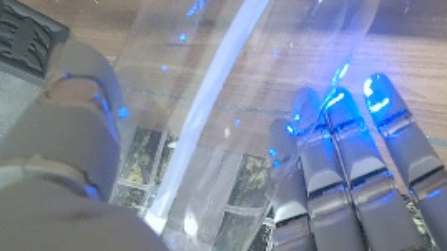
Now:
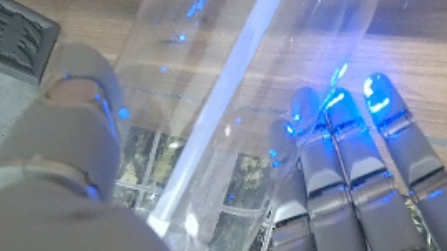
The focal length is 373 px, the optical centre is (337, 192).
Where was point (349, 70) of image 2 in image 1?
[350, 71]
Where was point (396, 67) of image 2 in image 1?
[398, 69]
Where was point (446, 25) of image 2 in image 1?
out of view
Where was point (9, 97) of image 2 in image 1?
[18, 98]
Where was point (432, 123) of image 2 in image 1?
[435, 125]
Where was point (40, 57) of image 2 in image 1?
[50, 60]
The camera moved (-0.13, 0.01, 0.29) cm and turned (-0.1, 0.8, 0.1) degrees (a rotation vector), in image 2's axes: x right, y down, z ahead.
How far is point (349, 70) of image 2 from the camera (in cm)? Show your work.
In image 1: (350, 71)
Lens distortion: small, but non-square pixels can throw off triangulation
Estimated depth ~ 24.5 cm
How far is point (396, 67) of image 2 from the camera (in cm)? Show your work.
In image 1: (398, 69)
Lens distortion: small, but non-square pixels can throw off triangulation
Estimated depth ~ 22.1 cm
